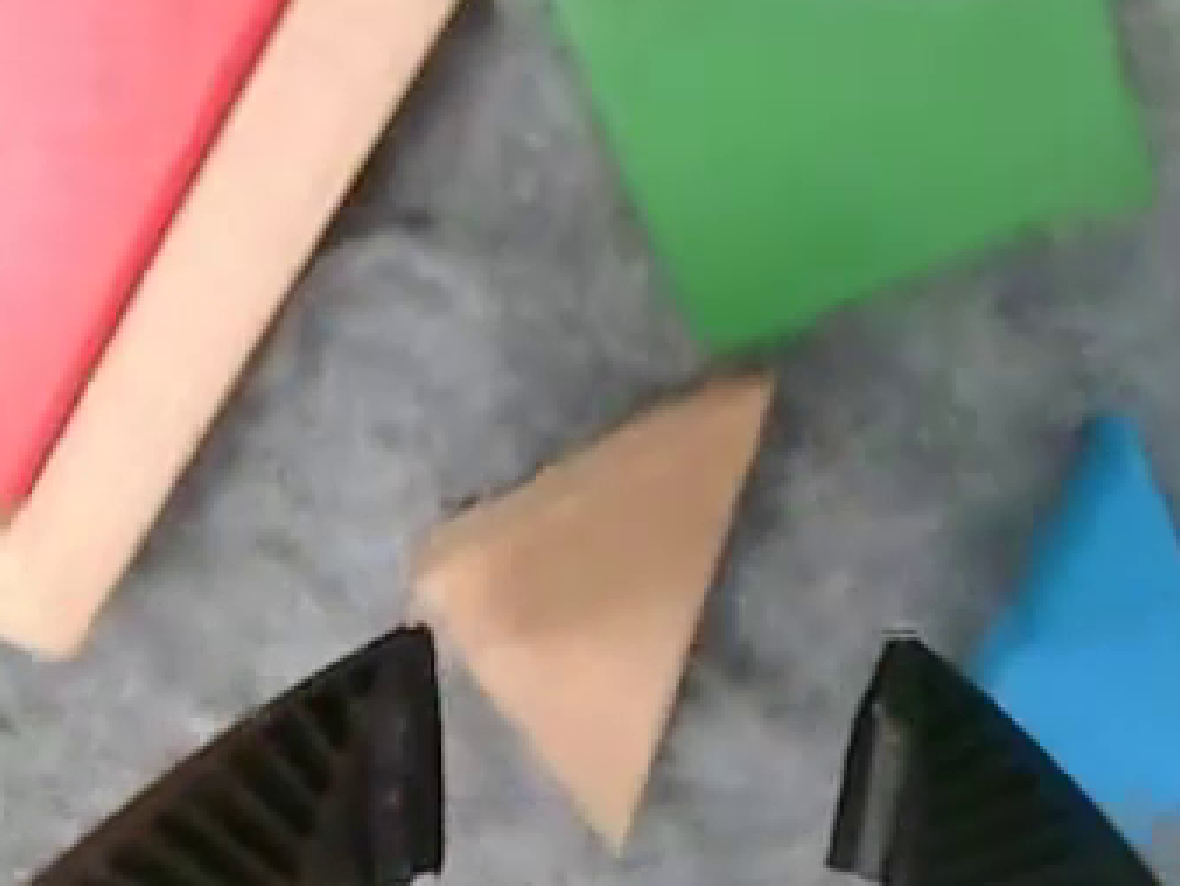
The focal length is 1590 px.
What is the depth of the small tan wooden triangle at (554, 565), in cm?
13.6
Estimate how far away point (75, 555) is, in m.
0.132
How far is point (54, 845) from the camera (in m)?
0.159
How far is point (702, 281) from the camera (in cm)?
12.5
